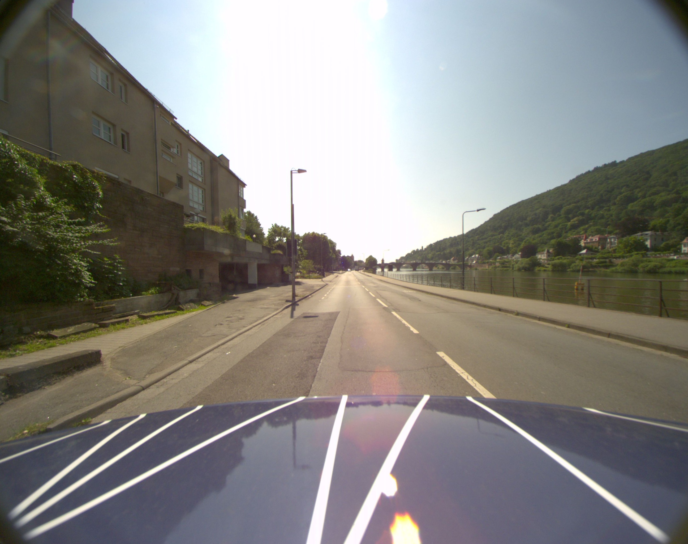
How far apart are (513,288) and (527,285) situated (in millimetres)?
1149

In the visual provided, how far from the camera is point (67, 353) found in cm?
513

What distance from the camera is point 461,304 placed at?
44.0 feet

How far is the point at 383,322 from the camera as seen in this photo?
27.4 ft

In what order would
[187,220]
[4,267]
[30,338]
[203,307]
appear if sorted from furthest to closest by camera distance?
1. [187,220]
2. [203,307]
3. [30,338]
4. [4,267]

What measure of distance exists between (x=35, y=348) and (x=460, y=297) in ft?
61.7

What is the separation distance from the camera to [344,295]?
57.1ft

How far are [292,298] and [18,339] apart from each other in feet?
35.7

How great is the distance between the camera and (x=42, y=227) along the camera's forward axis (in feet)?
18.7

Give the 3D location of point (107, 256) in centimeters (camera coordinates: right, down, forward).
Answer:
(-858, -65, 871)

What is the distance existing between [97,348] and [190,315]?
4.23 meters

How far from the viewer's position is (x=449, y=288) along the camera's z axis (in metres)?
20.8

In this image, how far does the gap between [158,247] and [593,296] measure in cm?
1770

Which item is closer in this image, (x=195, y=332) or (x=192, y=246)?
(x=195, y=332)

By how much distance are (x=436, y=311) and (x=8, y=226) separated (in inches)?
529

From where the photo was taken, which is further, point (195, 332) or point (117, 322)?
point (117, 322)

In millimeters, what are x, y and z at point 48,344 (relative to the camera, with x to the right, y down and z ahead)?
(-6774, 1596, 5506)

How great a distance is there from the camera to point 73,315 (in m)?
6.69

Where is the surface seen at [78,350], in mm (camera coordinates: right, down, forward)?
(-5873, 1673, 5321)

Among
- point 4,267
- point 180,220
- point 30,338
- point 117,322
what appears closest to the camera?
point 4,267

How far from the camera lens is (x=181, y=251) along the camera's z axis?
12566mm

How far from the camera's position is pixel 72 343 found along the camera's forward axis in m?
5.72

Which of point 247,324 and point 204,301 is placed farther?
point 204,301
